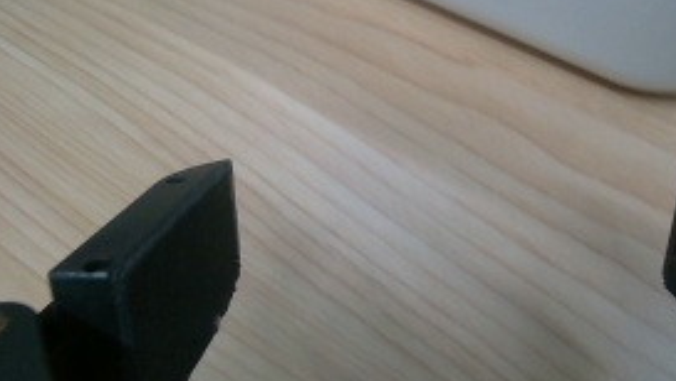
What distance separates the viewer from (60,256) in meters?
0.141

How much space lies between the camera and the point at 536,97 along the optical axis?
15.1cm

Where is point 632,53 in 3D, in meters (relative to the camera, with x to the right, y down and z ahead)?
(0.077, -0.036, 0.132)

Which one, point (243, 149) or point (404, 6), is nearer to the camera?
point (243, 149)

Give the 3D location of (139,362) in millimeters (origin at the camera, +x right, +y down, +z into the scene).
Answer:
(-23, 21, 68)

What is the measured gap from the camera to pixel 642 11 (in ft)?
0.394

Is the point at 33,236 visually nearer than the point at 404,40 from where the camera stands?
Yes

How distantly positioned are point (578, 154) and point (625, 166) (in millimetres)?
13

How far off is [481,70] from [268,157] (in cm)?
6.8

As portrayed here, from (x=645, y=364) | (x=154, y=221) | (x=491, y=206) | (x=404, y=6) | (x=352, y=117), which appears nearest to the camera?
(x=154, y=221)

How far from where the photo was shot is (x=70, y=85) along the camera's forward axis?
0.569 feet

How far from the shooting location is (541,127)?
14.5 centimetres

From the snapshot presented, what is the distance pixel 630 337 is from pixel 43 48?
0.191 meters

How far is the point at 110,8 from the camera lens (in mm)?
192

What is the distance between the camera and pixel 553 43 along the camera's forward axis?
147mm

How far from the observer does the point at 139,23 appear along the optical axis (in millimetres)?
185

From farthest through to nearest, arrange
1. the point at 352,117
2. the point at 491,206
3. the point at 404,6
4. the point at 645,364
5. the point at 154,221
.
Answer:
the point at 404,6, the point at 352,117, the point at 491,206, the point at 645,364, the point at 154,221

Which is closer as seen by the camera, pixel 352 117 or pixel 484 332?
pixel 484 332

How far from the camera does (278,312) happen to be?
0.415 ft

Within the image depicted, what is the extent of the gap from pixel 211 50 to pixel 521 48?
0.321 ft

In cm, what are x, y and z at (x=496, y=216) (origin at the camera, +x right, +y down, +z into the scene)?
(4.0, 0.7, 13.3)

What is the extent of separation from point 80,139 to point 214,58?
4.5 cm
